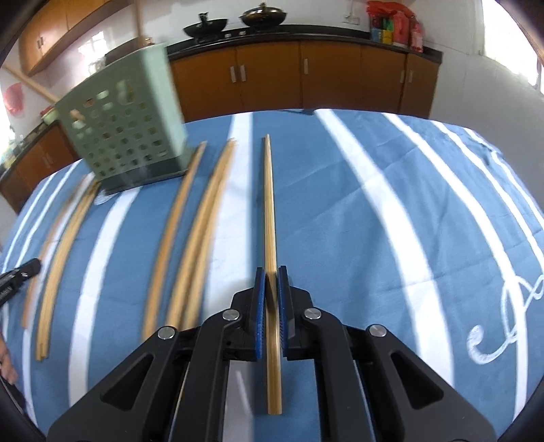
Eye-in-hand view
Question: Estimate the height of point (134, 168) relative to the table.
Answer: 0.022 m.

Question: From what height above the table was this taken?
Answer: 0.122 m.

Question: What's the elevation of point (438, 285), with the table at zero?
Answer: 0.000 m.

